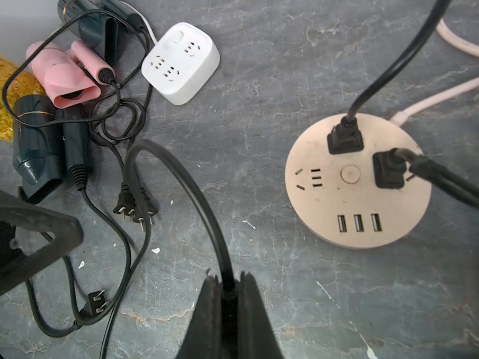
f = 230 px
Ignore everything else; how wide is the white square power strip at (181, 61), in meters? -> 0.096 meters.
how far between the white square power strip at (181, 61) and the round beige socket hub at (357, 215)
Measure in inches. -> 10.5 inches.
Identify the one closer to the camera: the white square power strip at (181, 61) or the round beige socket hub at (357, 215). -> The round beige socket hub.
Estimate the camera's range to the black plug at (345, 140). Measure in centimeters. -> 18.6 centimeters.
